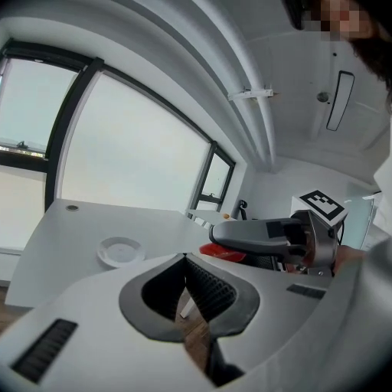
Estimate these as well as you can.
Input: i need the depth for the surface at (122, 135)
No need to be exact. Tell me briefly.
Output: 0.82 metres.
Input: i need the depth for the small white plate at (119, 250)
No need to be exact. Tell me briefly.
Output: 0.30 metres.
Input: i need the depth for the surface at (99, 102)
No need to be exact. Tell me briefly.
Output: 0.58 metres.
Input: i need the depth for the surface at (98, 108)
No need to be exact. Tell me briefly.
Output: 0.59 metres.
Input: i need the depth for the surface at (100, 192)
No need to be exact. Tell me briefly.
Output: 0.82 metres.
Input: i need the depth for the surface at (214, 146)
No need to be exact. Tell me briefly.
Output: 1.66 metres.
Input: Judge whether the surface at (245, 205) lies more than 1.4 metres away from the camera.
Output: Yes.
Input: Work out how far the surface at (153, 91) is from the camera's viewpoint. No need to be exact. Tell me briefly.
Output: Estimated at 0.81 metres.
